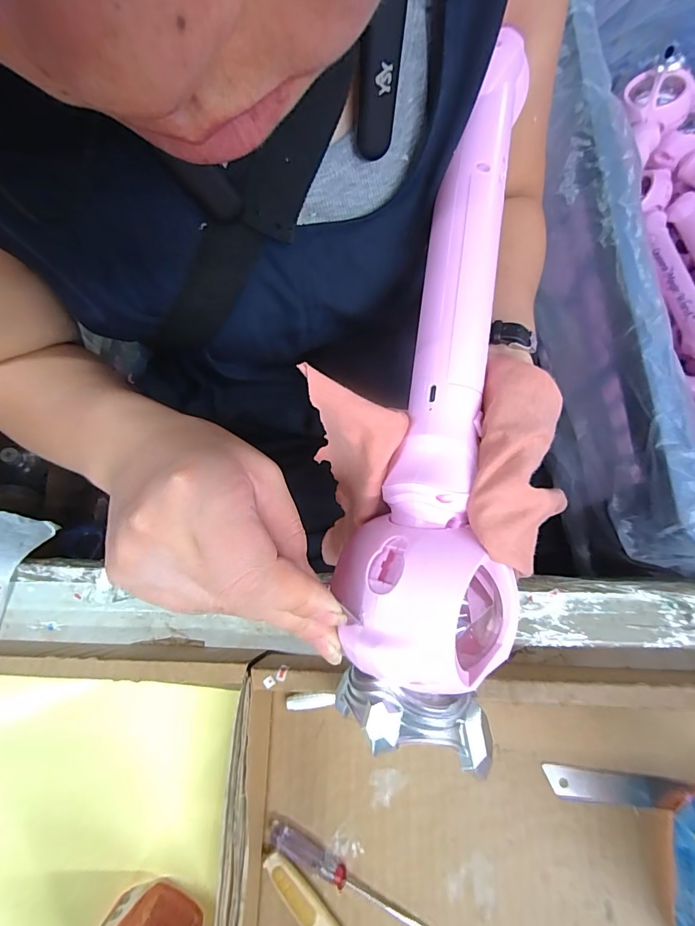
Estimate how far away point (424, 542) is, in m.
0.176
